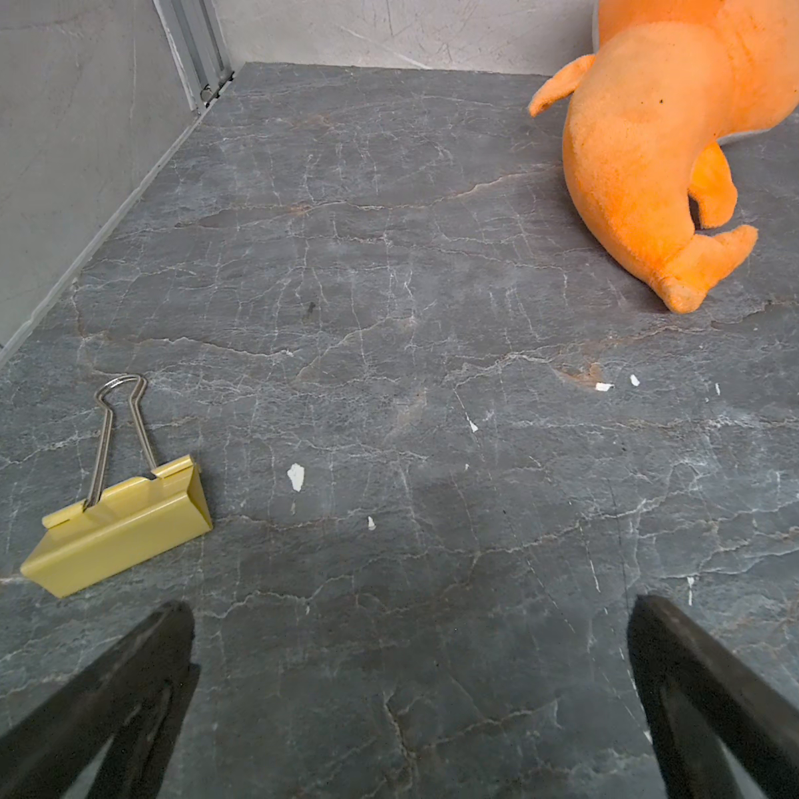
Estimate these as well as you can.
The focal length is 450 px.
- lateral/vertical alignment correction for the orange toy at [666, 152]
Answer in a sentence.
- The end effector points straight at the orange toy at [666, 152] after shifting 0.117 metres to the right and 0.084 metres up.
- Straight-line distance, gripper fingertips to the yellow clip at [122, 532]? Answer in a sentence.
- The distance separating the yellow clip at [122, 532] from the fingertips is 0.108 metres.
- How far is it, along the gripper's heading, from the fingertips to the orange toy at [666, 152]? Answer in a sentence.
- Along where the gripper points, the separation between its tips and the orange toy at [666, 152] is 0.166 metres.
